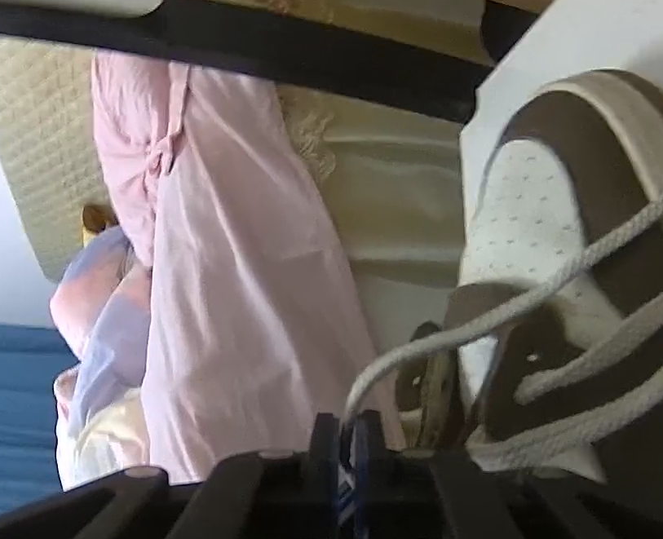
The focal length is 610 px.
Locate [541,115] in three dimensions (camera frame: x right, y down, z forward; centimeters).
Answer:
(7.0, -5.2, 19.1)

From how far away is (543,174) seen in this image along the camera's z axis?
7.14 inches

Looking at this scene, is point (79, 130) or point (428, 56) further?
point (79, 130)

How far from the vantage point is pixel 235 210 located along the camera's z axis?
23.92 inches

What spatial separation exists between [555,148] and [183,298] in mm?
472

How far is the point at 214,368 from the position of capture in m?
0.553

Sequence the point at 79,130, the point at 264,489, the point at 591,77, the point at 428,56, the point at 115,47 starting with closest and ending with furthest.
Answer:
the point at 264,489, the point at 591,77, the point at 115,47, the point at 428,56, the point at 79,130

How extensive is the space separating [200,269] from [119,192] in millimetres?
402

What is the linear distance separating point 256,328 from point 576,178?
0.430 meters

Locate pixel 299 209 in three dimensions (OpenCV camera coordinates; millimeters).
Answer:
(-32, -60, 608)

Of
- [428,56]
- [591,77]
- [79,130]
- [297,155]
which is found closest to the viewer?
[591,77]

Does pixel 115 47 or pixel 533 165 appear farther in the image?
pixel 115 47

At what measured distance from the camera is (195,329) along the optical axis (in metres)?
0.573

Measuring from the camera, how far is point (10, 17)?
288mm

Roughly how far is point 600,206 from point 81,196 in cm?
171.8

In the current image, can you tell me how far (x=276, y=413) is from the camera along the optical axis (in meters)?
0.539

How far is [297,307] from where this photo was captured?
57.5cm

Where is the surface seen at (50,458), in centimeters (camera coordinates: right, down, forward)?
(-156.1, 103.8, 300.8)

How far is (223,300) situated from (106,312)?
61.8cm

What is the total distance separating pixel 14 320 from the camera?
3191 mm

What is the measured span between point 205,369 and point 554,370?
0.442 m

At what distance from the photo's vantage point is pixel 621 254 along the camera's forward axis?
0.152 metres

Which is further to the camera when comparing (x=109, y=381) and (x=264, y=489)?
(x=109, y=381)
